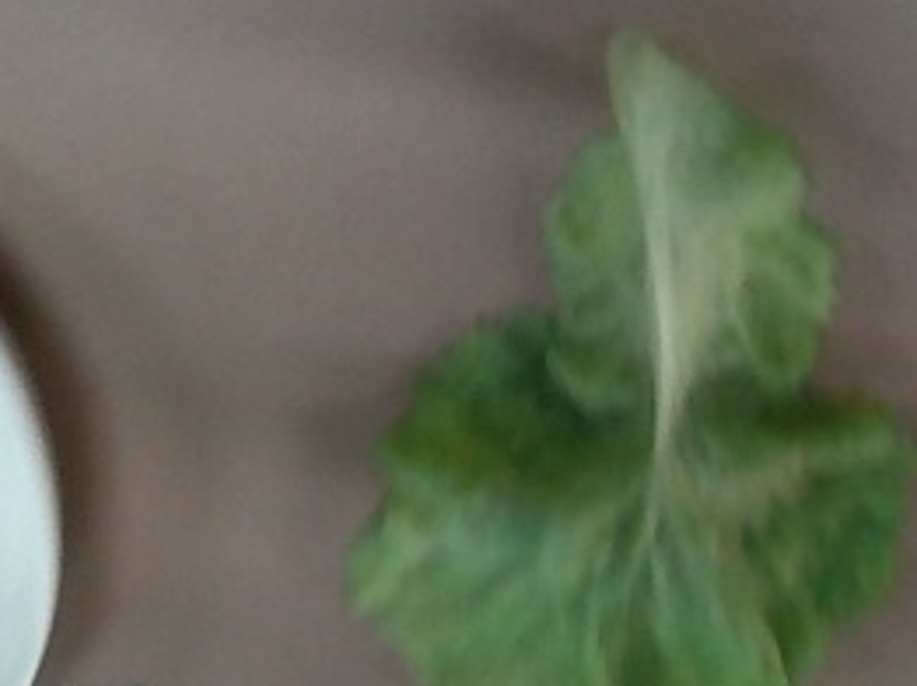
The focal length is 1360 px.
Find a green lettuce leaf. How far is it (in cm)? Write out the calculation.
Position in the image: (628, 533)
Opposite edges: (474, 333), (891, 576)
Size in the image = √((891 - 474)² + (576 - 333)²) = 483 px
True size ≈ 10.6 cm
Depth = focal length · true size / size in the image = 1360 · 10.6 / 483 = 29.8 cm
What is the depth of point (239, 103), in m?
0.285
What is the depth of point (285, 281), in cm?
29.6
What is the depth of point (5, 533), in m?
0.304
